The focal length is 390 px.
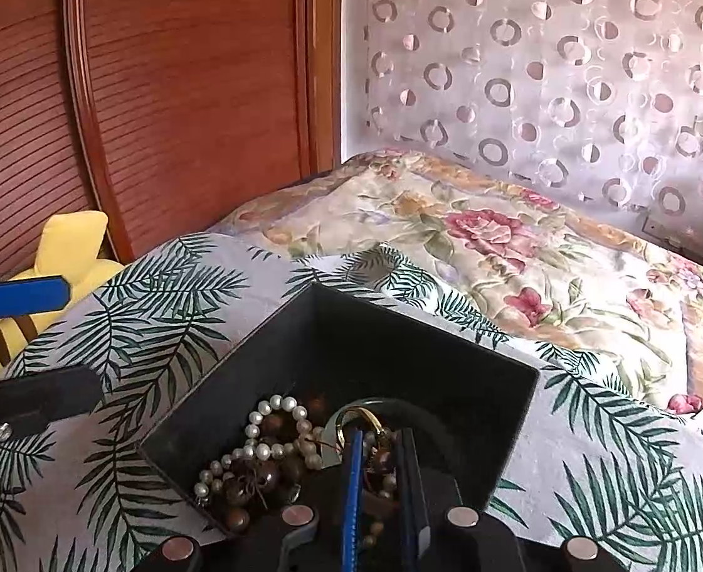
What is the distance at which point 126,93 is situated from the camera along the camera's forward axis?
26.84 inches

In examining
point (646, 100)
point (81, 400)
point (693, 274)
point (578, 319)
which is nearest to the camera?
point (81, 400)

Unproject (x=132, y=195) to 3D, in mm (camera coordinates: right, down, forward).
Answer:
(-518, -231, 797)

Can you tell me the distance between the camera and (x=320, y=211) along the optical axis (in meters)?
0.967

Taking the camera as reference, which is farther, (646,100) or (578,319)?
(646,100)

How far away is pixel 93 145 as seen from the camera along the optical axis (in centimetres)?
66.1

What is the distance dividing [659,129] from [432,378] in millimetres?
1884

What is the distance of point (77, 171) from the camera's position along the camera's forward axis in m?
0.670

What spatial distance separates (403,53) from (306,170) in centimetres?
105.4

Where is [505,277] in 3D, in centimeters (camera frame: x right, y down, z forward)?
(33.4, -2.5, 80.1)

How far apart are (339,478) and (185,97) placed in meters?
0.993

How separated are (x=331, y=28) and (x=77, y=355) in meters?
2.120

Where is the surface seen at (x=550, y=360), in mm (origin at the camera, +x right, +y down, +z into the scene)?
(302, 105, 522)

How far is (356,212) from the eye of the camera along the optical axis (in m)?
0.999

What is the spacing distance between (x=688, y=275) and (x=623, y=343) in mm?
532

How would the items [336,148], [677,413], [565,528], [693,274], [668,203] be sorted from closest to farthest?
[565,528] < [677,413] < [693,274] < [668,203] < [336,148]

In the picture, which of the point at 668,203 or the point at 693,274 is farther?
the point at 668,203

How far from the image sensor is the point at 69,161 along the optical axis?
647 mm

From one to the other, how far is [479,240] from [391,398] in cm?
81.9

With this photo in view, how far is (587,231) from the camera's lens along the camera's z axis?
101.0cm

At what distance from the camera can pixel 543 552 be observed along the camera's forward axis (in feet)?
0.195

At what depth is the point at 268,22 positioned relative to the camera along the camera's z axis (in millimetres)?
917

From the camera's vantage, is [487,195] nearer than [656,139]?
Yes
